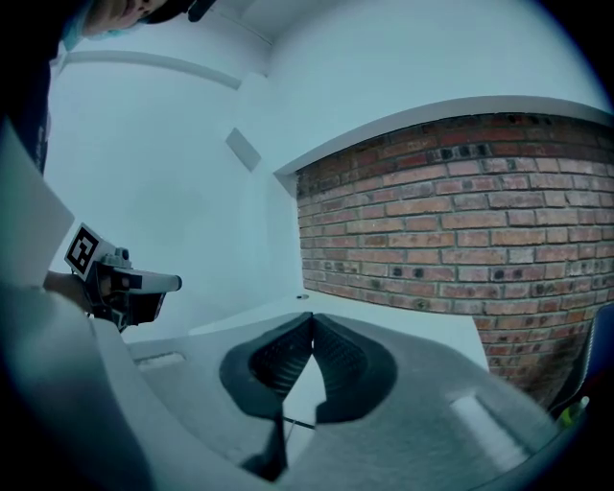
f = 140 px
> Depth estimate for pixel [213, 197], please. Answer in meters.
Approximately 0.646 m.
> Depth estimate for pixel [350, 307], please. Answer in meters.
Approximately 0.566 m.
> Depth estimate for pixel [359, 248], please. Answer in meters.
Approximately 0.601 m.
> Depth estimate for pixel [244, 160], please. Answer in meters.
Approximately 0.744 m.
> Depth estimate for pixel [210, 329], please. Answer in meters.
Approximately 0.418 m.
